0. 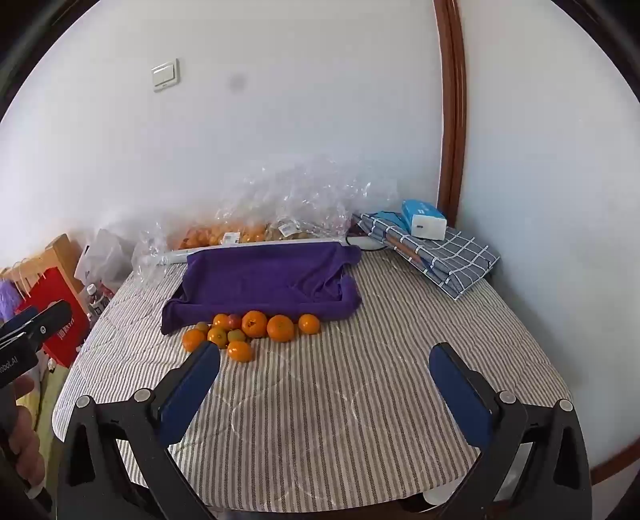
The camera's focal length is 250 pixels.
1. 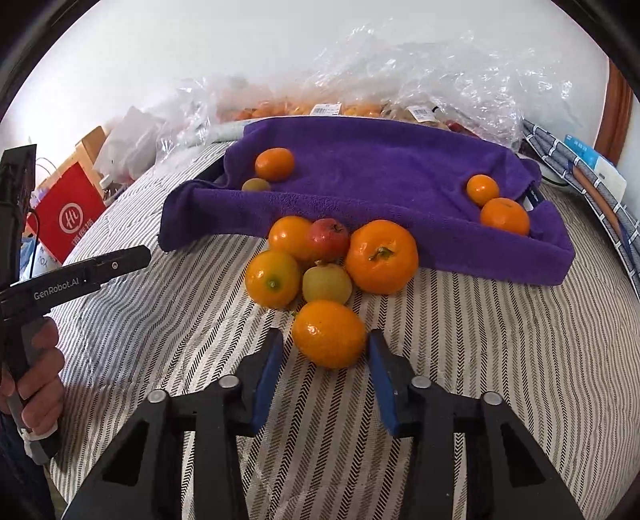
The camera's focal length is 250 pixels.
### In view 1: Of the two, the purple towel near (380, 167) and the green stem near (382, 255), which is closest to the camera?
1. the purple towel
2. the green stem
2

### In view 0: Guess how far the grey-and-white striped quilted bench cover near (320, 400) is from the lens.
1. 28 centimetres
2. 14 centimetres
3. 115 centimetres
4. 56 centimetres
1

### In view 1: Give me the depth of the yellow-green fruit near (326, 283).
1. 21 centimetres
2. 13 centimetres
2

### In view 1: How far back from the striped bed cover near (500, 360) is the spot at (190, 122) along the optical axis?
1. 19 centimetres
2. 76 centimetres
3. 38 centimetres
1

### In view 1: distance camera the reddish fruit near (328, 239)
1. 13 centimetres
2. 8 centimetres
1

